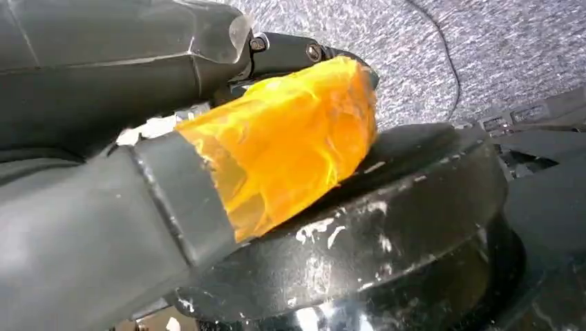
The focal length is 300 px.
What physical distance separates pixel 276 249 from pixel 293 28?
57.0 cm

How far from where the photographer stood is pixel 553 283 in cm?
6.1

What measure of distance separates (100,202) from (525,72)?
0.48m

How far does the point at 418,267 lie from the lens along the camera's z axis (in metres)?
0.05

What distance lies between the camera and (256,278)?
5.4 centimetres

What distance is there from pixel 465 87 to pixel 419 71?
69 millimetres

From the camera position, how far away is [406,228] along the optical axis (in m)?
0.05

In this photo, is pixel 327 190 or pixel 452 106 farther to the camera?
pixel 452 106

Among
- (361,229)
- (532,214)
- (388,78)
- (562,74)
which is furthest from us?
(388,78)

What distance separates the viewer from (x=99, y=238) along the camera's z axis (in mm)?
50

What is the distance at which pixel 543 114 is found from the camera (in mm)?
377

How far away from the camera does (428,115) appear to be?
465 millimetres

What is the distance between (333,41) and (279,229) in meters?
0.52

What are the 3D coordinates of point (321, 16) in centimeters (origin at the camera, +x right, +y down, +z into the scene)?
(3.6, -26.7, 50.9)

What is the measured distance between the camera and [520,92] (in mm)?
387

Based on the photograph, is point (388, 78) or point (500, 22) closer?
point (500, 22)

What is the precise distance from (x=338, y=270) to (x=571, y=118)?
457 mm

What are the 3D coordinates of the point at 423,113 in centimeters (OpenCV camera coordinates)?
(19.4, -9.1, 46.8)

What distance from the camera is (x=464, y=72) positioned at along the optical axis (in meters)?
0.42

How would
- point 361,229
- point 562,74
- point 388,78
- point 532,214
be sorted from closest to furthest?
point 361,229, point 532,214, point 562,74, point 388,78

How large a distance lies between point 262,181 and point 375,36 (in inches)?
19.00

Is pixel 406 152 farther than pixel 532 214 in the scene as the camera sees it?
No

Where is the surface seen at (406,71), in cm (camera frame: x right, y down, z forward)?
(16.5, -15.5, 46.1)
